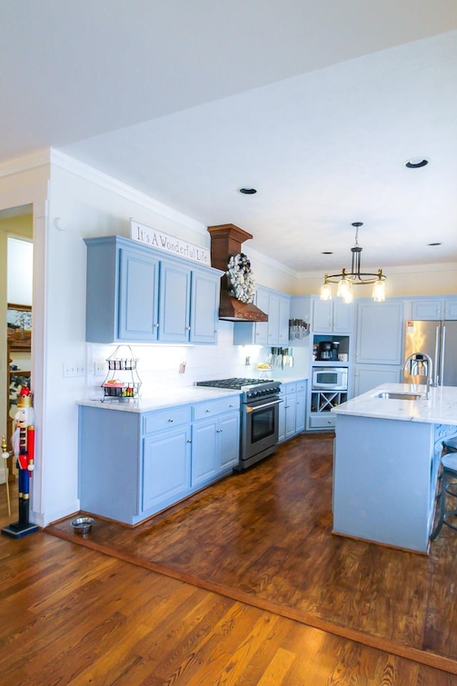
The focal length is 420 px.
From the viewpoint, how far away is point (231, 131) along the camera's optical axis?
272 cm

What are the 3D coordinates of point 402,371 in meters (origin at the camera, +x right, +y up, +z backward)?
(2.65, -0.45, -6.23)

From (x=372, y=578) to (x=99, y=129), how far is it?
10.7 feet

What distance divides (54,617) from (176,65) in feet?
9.04

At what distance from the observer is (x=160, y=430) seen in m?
3.22

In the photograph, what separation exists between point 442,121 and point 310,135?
0.77 m

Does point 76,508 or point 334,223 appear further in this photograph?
point 334,223

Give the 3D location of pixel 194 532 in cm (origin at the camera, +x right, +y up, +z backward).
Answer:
(-25, -140, -297)

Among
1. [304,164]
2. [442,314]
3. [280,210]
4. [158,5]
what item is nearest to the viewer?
[158,5]

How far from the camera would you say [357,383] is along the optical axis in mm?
6582

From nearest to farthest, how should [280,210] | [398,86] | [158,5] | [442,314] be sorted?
[158,5]
[398,86]
[280,210]
[442,314]

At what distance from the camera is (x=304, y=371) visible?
6.60 metres

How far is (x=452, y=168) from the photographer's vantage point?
3102 millimetres

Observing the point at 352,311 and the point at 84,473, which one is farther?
the point at 352,311

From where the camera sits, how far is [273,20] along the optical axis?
177 cm

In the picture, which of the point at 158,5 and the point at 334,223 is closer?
the point at 158,5

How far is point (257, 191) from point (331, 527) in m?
2.86

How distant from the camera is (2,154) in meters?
3.21

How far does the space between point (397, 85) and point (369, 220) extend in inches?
89.5

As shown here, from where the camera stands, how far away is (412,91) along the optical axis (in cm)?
224

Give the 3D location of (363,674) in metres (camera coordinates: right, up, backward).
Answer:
(0.57, -1.41, -1.64)

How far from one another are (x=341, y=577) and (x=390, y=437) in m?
0.97

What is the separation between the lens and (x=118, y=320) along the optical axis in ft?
10.6
